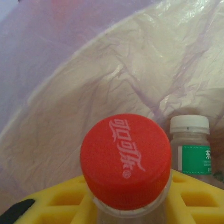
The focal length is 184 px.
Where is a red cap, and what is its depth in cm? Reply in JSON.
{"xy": [125, 161], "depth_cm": 5.6}
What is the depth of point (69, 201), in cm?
7.3
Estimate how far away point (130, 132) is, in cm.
6.5
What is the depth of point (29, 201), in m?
0.07
